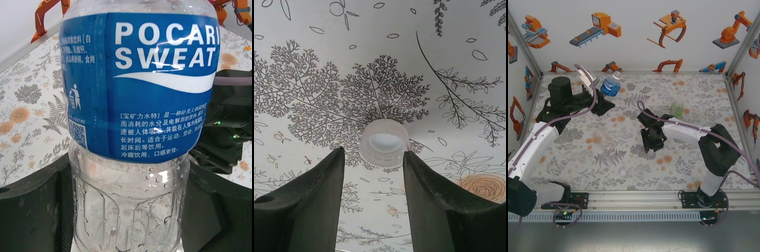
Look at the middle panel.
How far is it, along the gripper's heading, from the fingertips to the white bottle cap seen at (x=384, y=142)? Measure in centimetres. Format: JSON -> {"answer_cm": 0.8}
